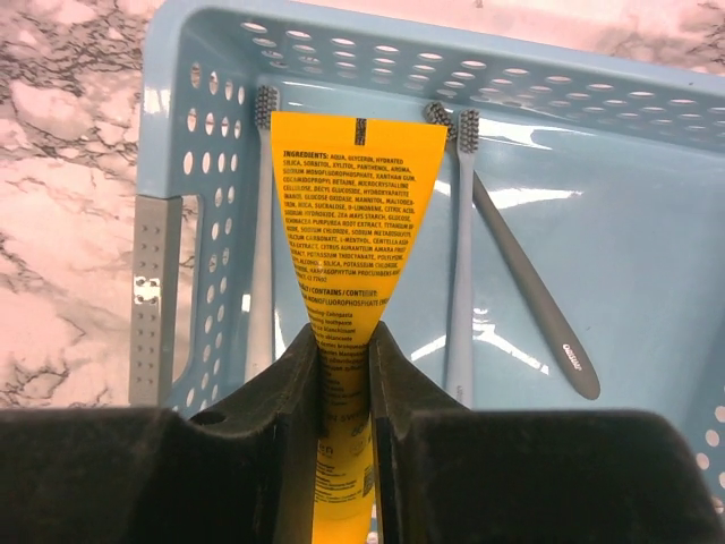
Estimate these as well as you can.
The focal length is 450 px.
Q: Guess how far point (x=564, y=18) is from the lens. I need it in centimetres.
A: 20.9 cm
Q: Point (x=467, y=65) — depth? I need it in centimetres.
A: 15.1 cm
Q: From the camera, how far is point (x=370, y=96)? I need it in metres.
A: 0.212 m
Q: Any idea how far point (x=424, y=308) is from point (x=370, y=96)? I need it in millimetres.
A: 111 mm
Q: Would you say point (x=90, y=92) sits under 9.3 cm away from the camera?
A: no
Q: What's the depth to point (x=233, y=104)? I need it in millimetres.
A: 191 mm
